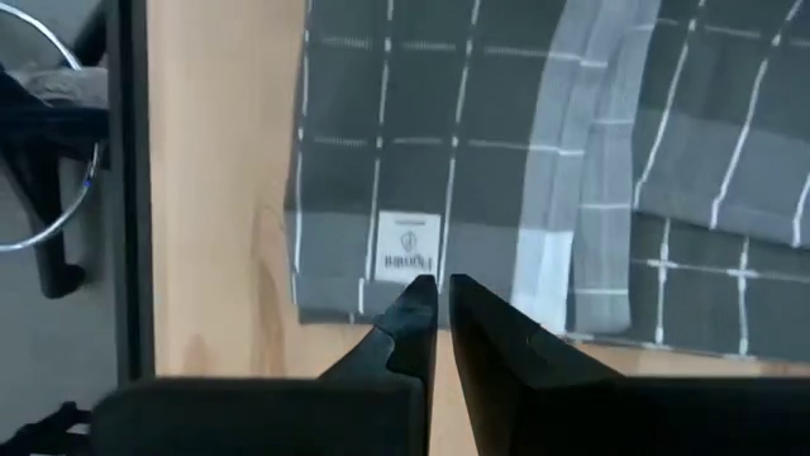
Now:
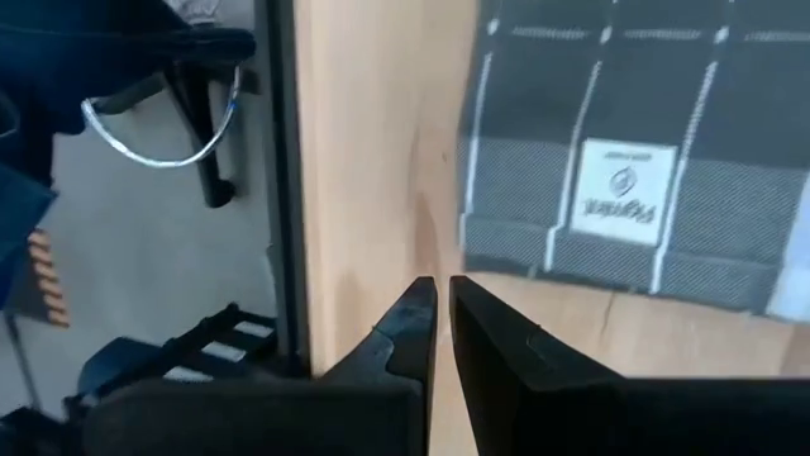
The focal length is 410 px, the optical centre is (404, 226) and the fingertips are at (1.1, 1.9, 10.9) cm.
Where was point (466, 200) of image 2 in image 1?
[295, 262]
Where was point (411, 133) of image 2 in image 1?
[252, 211]
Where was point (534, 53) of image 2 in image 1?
[333, 153]
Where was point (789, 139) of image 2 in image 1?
[505, 208]
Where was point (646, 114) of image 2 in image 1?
[417, 193]
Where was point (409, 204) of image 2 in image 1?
[252, 269]
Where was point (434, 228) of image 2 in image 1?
[276, 290]
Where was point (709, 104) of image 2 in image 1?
[456, 185]
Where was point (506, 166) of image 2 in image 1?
[324, 234]
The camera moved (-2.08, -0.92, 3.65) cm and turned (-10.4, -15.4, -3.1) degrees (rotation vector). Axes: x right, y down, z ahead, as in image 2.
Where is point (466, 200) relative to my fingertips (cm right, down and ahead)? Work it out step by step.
Match in image 1: (295, 262)
Lens distortion: small
Without the rotation = (295, 262) rotated by (10.4, 15.4, 3.1) degrees = (408, 184)
Shift in x = 408 - 466 = -58 px
Pixels from centre = 408 - 404 = 4 px
Depth = (focal length × move right - pixels from centre × move ahead) / shift = (410 × (-2.08) - 4 × 3.65) / (-58) = (-852.8 - 14.6) / (-58) = -867.4 / (-58) = 15.0 cm
Right of the camera = (x - centre x) × depth / focal length = (466 - 404) × 15.0 / 410 = 2.3 cm
Down from the camera = (y - centre y) × depth / focal length = (200 - 226) × 15.0 / 410 = -1.0 cm
From the fingertips = (right, down, depth) - fingertips = (2.3, -1.0, 15.0) - (1.1, 1.9, 10.9) = (1.2, -2.9, 4.1) cm
Between the fingers? no
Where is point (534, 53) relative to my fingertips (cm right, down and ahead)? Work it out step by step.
Match in image 1: (333, 153)
Lens distortion: small
Without the rotation = (333, 153) rotated by (10.4, 15.4, 3.1) degrees = (450, 72)
Shift in x = 450 - 534 = -84 px
Pixels from centre = 450 - 404 = 46 px
Depth = (focal length × move right - pixels from centre × move ahead) / shift = (410 × (-2.08) - 46 × 3.65) / (-84) = (-852.8 - 167.9) / (-84) = -1020.7 / (-84) = 12.2 cm
Right of the camera = (x - centre x) × depth / focal length = (534 - 404) × 12.2 / 410 = 3.9 cm
Down from the camera = (y - centre y) × depth / focal length = (53 - 226) × 12.2 / 410 = -5.1 cm
From the fingertips = (right, down, depth) - fingertips = (3.9, -5.1, 12.2) - (1.1, 1.9, 10.9) = (2.8, -7.0, 1.3) cm
Between the fingers? no
